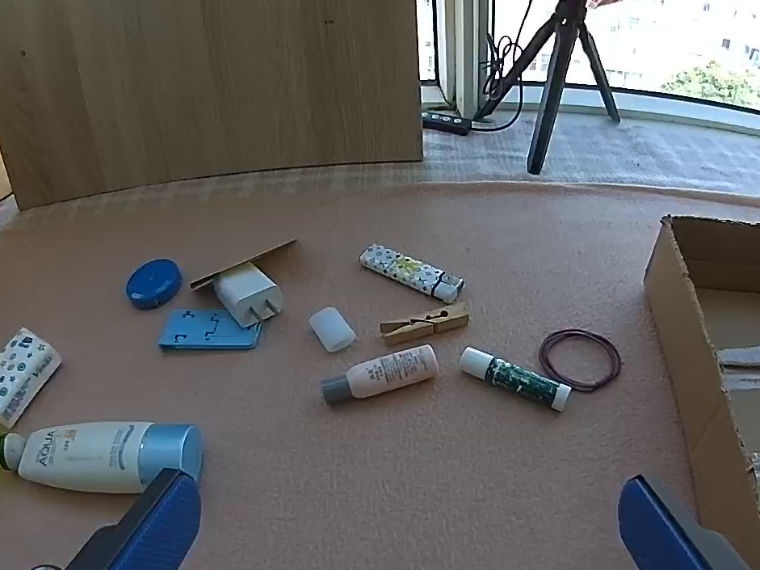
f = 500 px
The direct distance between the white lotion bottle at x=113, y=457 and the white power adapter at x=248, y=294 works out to 14.2 cm.
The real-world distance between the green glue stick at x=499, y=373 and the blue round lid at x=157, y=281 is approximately 27.7 cm.
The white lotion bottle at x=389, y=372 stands 1.9 cm high.
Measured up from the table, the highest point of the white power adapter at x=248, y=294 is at 2.8 cm.
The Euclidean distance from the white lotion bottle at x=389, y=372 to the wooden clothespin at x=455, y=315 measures 6.6 cm.
